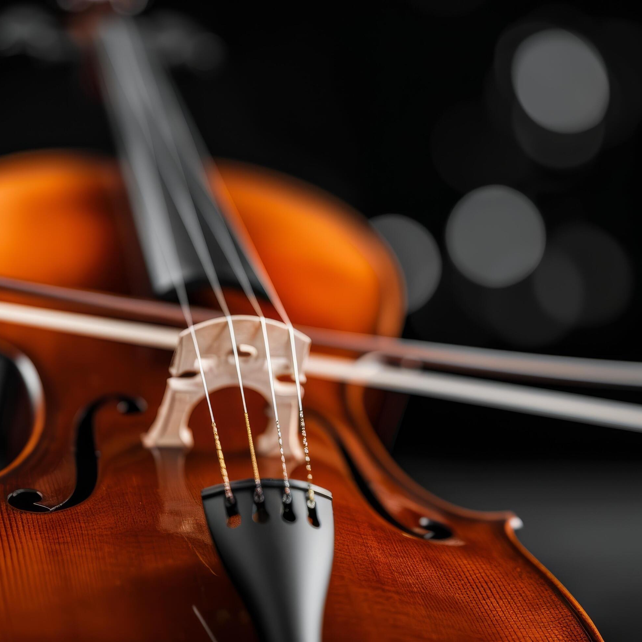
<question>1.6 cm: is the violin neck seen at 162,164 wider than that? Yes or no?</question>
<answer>yes</answer>
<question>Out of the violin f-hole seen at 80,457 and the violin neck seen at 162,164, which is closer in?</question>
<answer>The violin f-hole.</answer>
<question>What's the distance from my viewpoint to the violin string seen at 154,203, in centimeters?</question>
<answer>The depth is 35.3 cm.</answer>
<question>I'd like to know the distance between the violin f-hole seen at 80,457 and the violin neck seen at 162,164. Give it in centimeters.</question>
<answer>roughly 17.3 cm</answer>
